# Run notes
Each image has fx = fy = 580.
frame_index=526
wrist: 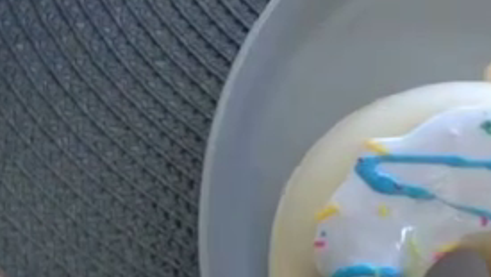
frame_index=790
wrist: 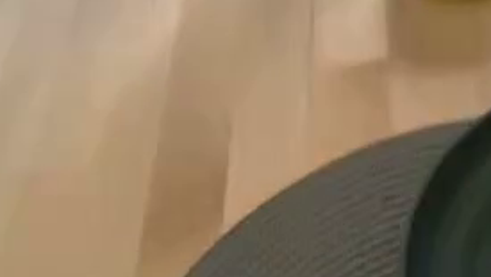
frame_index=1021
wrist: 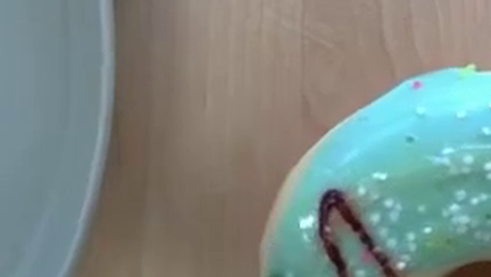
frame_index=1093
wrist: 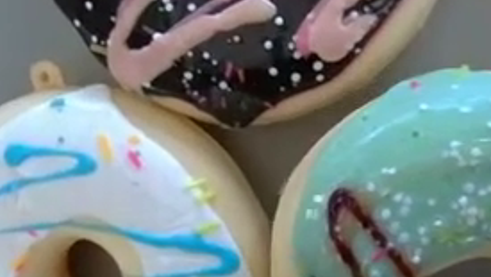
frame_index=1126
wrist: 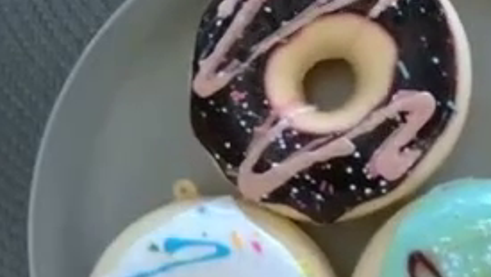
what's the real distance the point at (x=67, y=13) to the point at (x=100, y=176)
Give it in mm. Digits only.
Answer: 57
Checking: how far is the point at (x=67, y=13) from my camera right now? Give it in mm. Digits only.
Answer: 204
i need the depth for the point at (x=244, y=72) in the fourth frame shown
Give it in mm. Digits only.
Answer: 107
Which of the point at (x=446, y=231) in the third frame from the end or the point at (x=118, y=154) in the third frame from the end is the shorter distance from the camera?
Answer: point at (x=446, y=231) in the third frame from the end
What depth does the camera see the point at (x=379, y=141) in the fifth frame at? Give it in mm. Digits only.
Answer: 152
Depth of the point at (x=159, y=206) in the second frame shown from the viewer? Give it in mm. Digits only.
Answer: 333
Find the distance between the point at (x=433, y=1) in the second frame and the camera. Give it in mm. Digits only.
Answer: 348
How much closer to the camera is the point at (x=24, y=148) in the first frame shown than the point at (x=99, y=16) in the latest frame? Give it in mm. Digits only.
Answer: 58
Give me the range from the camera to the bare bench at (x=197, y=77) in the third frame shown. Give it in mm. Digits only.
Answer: 110
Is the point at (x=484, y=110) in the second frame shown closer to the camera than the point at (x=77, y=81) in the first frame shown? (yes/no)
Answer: no
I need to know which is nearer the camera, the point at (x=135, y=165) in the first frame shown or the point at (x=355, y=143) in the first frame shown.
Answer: point at (x=355, y=143) in the first frame shown
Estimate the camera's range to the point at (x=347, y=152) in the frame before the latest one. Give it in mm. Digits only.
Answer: 97
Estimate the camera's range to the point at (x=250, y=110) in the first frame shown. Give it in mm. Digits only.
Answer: 146
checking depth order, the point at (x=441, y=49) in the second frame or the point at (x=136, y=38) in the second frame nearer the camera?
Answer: point at (x=441, y=49) in the second frame
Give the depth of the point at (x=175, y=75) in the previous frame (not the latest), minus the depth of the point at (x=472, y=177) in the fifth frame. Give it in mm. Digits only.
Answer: -62
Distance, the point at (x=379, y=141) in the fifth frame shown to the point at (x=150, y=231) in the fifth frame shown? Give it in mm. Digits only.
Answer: 70
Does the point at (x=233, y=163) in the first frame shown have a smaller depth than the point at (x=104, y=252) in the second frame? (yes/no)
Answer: yes
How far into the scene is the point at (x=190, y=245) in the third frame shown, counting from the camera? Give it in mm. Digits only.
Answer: 113
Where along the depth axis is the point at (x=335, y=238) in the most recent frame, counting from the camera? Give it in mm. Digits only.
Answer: 177
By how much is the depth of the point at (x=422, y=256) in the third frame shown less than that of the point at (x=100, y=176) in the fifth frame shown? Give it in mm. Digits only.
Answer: 102
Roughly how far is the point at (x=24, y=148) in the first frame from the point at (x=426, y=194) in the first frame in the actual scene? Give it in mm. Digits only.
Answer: 96
